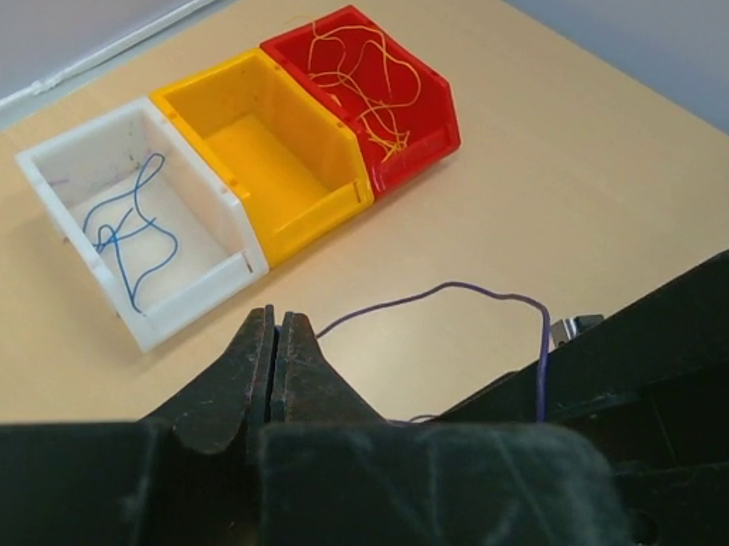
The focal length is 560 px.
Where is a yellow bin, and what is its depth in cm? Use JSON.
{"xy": [312, 219], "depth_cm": 47.3}
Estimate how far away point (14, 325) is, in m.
0.440
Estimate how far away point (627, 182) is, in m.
0.588
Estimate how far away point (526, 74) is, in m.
0.662
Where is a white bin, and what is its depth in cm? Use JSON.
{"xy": [199, 301], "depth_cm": 43.0}
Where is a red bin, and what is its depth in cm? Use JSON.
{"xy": [412, 155], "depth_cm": 52.0}
